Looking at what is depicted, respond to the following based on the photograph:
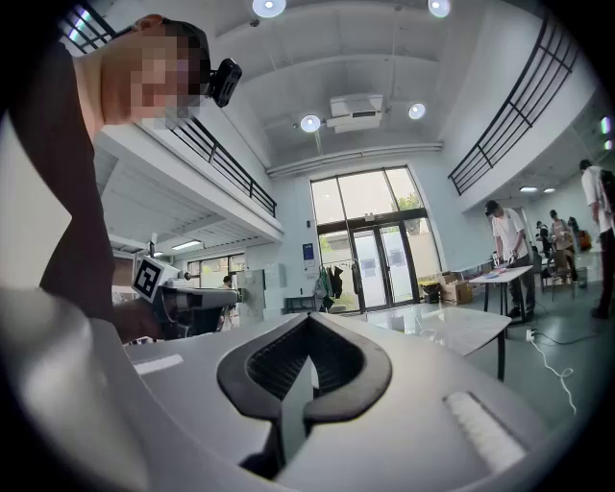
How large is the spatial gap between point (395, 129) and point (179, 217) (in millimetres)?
6785

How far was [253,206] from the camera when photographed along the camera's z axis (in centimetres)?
277.0

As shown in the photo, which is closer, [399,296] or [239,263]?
[399,296]

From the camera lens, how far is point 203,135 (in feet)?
5.919

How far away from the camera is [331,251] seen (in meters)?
4.084

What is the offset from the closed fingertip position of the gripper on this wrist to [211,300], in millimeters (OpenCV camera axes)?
(-147, 38, 92)

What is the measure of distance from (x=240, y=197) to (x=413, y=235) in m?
4.453

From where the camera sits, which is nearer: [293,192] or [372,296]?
[372,296]

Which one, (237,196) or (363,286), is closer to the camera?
(237,196)

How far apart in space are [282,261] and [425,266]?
4016mm

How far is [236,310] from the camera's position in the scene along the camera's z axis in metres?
3.535

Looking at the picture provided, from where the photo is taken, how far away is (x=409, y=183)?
4.002m

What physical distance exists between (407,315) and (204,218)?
15.640 ft

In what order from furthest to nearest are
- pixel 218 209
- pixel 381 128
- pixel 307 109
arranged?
1. pixel 381 128
2. pixel 307 109
3. pixel 218 209

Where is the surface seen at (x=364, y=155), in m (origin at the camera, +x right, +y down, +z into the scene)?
(1.709, -2.701, 3.891)

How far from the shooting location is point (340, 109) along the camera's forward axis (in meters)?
2.870

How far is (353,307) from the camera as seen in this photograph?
11.915ft

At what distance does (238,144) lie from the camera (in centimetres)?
290.8

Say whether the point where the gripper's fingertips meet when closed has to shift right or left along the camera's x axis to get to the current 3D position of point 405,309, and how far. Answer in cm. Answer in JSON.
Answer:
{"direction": "right", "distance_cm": 239.8}

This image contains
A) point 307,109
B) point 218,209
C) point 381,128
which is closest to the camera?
point 218,209

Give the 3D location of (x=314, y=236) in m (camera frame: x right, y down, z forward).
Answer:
(0.165, -0.182, 3.992)

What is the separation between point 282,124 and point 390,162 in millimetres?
3567

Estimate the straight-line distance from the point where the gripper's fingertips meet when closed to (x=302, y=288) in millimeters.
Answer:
3789

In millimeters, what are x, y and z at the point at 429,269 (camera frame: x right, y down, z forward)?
(3356, 729, 3349)

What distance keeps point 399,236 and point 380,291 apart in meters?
1.634

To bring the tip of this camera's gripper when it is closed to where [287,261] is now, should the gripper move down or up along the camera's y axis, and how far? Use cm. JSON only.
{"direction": "down", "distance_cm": 45.8}

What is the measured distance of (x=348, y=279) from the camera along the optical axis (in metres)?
3.770
